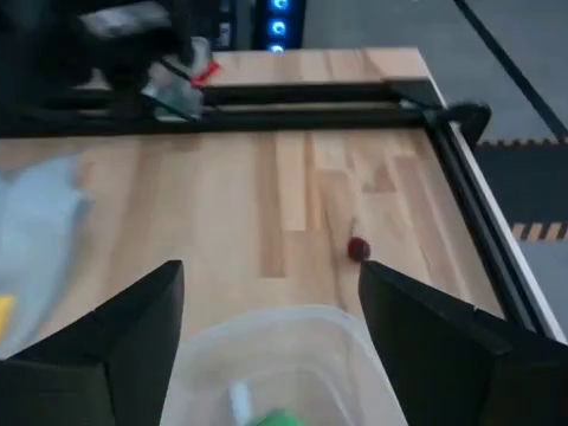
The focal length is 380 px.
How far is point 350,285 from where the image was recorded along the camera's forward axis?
1.162 feet

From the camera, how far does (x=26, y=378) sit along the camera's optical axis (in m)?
0.04

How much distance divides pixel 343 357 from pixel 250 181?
0.679 ft

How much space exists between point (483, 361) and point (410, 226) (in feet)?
1.13

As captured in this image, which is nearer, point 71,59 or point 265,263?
point 71,59

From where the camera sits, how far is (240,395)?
288 millimetres

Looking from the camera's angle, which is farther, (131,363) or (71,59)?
(71,59)

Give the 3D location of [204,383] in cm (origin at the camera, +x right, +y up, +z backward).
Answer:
(-6.2, -13.2, -29.3)

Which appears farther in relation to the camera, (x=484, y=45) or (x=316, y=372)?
(x=484, y=45)

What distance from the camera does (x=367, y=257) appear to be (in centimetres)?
37.0

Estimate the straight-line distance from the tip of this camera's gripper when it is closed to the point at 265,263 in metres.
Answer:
0.26

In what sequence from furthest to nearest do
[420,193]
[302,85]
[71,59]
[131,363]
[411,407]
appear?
[302,85] → [420,193] → [71,59] → [411,407] → [131,363]

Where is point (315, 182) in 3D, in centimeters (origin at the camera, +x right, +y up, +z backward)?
(3.3, 3.3, -42.9)

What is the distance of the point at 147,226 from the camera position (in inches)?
15.07

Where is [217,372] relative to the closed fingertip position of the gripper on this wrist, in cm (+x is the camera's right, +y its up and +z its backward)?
(-5.2, -10.6, -18.8)

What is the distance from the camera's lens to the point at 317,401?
0.29m

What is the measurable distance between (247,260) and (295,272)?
4.6cm

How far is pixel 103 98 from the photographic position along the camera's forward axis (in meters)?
0.48

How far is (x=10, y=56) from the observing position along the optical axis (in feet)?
0.59

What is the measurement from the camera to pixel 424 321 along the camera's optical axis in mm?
81

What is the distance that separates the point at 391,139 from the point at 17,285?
42.4 cm

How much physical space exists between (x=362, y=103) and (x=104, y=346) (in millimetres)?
493

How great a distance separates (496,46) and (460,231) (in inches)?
87.26

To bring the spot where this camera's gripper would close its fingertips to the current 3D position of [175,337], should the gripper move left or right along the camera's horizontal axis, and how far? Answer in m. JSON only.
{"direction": "left", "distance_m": 0.025}

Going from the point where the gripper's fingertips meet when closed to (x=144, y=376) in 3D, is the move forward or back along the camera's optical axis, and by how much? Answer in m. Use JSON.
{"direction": "back", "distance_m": 0.041}

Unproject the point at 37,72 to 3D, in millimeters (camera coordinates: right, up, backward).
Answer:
(-132, 75, -193)

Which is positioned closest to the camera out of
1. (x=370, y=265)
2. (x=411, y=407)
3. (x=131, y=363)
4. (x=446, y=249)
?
(x=131, y=363)
